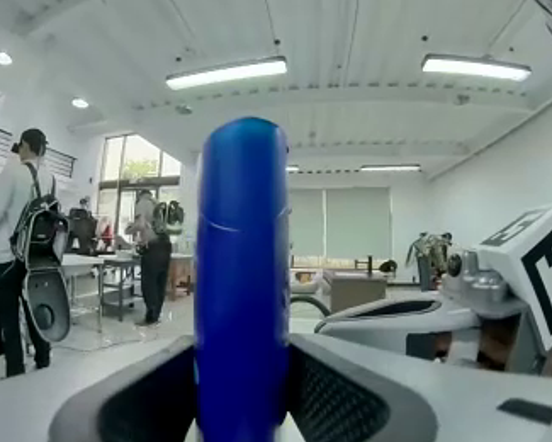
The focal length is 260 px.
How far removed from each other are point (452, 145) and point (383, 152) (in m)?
1.371

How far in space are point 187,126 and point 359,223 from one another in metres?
3.730

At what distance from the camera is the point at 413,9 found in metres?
1.628

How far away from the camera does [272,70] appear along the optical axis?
2.088 m

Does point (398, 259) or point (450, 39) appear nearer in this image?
point (450, 39)

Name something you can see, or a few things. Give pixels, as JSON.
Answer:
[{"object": "bottle", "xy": [242, 240]}]

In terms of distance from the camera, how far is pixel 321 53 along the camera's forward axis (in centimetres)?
226.7

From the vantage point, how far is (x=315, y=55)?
2296 millimetres

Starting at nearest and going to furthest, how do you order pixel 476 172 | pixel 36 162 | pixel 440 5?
pixel 36 162
pixel 440 5
pixel 476 172

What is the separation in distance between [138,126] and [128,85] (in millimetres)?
809

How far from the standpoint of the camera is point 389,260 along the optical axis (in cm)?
515.9

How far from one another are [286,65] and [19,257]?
2402mm

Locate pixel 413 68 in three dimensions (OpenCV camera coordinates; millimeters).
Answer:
(1532, -1613, 2409)

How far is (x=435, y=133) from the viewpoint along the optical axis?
391.4 centimetres

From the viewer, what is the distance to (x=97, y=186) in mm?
5180

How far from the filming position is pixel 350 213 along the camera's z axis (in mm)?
5205

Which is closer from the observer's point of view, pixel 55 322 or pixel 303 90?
pixel 55 322

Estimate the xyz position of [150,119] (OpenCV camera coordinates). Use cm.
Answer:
(-175.2, -144.3, 318.9)
